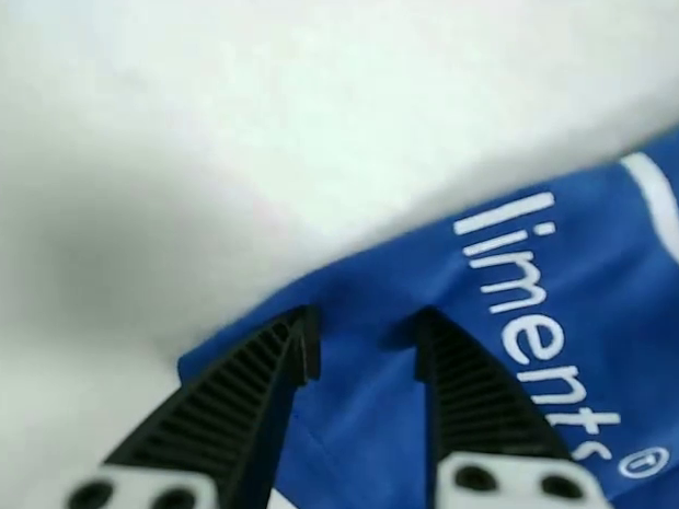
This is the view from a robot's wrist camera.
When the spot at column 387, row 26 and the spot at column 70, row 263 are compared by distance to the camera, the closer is the spot at column 387, row 26.
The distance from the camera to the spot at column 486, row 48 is 9 centimetres.
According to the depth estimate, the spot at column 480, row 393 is 10 centimetres from the camera.
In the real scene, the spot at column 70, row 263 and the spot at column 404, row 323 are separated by 8 centimetres, point to point.
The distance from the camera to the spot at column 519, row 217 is 11 centimetres.
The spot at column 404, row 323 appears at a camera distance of 12 centimetres.
